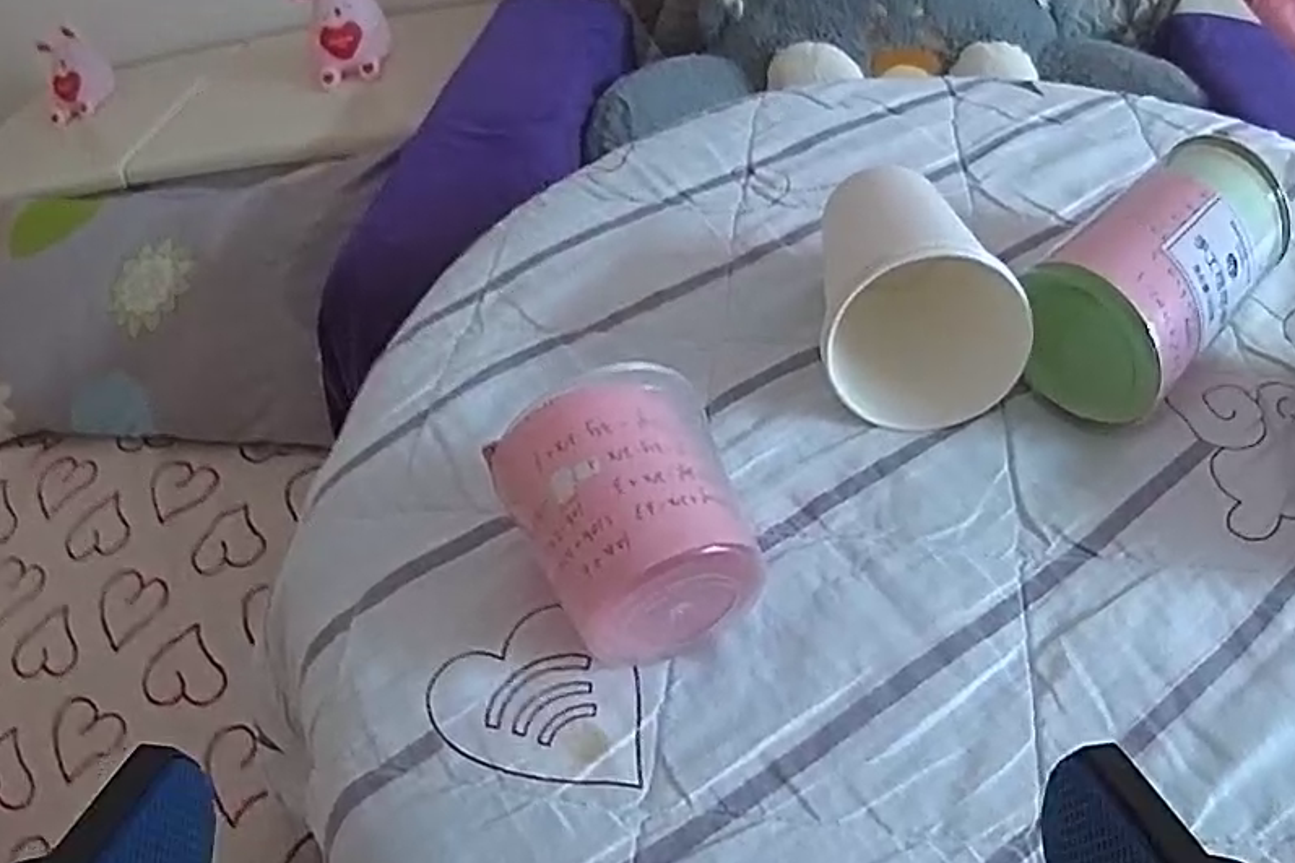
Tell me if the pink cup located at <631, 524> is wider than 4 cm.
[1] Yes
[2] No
[1]
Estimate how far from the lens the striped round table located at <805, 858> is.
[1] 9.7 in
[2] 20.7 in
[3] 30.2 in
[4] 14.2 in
[1]
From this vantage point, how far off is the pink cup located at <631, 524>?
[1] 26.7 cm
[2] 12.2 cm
[1]
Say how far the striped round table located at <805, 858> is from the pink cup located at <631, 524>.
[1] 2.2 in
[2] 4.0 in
[2]
